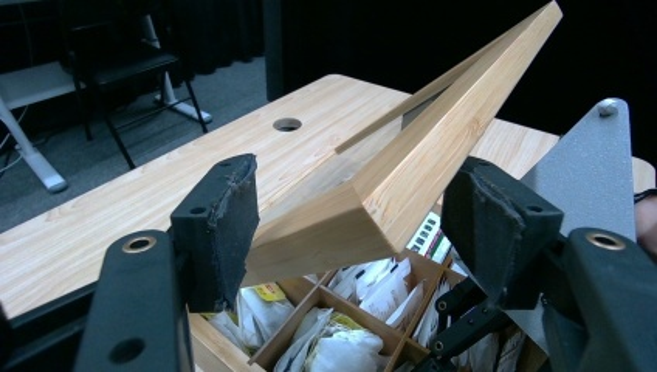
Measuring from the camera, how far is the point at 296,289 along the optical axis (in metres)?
0.26

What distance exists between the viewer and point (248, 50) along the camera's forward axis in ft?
9.03

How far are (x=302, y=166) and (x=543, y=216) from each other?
0.43m

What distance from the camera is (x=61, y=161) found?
160.8cm

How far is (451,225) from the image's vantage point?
107mm

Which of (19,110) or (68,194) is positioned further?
(19,110)

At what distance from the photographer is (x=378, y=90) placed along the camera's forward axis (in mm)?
709

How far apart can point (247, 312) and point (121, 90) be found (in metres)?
2.30

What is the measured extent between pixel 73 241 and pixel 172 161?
16.5 cm

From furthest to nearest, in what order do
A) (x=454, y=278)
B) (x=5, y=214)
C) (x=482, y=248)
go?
(x=5, y=214)
(x=454, y=278)
(x=482, y=248)

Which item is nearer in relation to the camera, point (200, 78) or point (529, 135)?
point (529, 135)

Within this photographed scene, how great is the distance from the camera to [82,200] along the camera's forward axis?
42.2 centimetres

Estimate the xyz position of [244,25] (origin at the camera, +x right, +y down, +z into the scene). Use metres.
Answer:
(-0.664, -1.262, 2.628)

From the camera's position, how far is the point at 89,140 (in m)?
1.76

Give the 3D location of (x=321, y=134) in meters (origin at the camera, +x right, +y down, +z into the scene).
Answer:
(-0.012, -0.087, 0.563)

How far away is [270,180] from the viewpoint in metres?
0.46

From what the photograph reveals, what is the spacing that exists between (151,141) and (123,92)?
0.57 m

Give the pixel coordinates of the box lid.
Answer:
[434,148]
